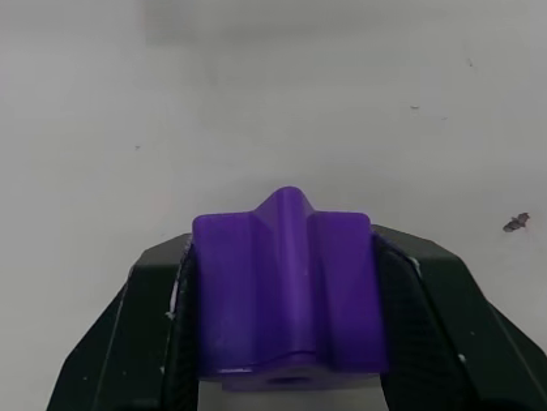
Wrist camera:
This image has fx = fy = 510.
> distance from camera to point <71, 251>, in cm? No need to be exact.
Roughly 10 cm.
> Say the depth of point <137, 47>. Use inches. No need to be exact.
That's 5 in.
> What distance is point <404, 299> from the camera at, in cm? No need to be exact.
The depth is 8 cm.
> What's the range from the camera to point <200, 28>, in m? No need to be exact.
0.14 m from the camera.
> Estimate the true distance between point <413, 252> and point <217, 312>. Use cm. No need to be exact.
Roughly 3 cm.
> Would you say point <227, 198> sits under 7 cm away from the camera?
No.
